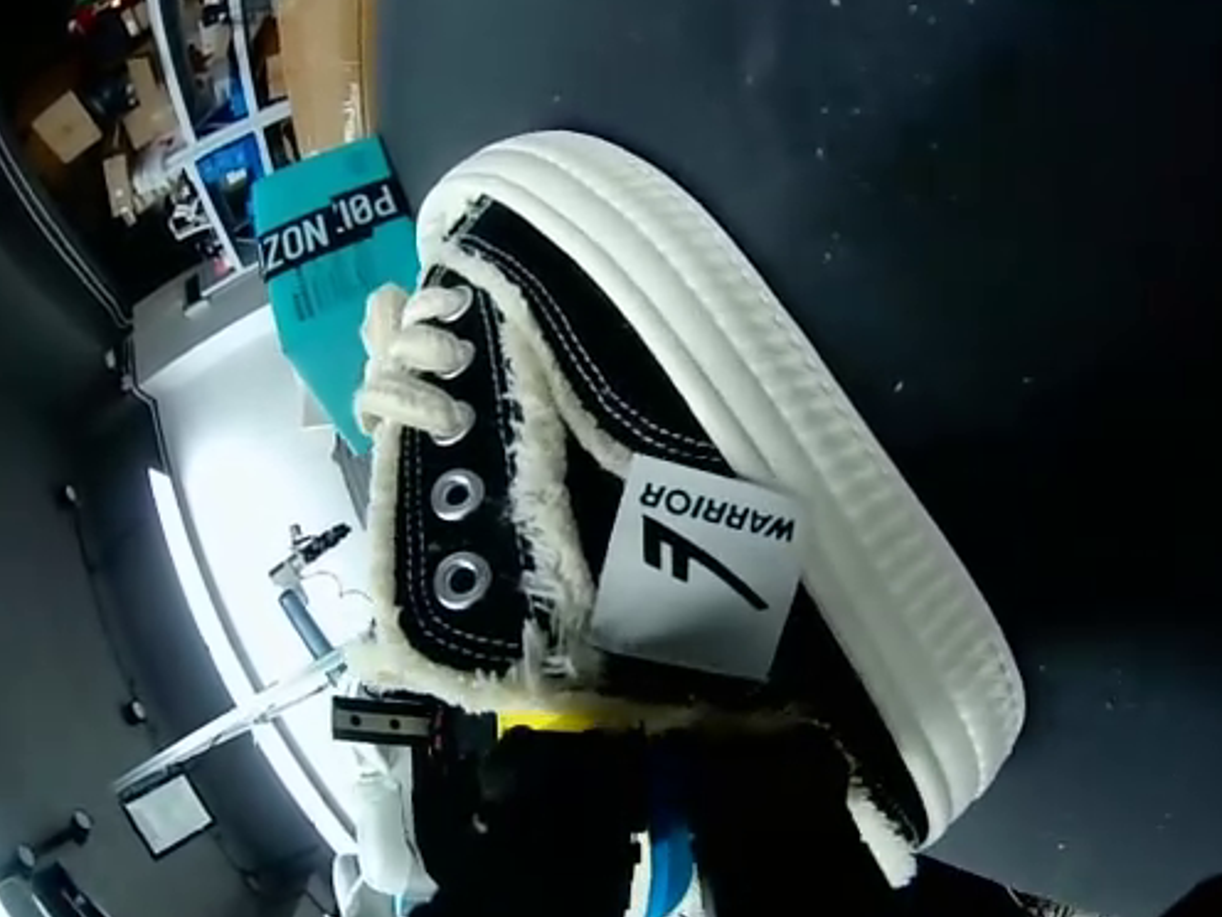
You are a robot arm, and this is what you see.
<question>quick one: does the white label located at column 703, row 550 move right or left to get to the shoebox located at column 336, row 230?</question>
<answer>left</answer>
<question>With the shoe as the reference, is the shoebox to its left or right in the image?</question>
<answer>left</answer>
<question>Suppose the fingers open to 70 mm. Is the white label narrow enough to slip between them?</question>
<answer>yes</answer>
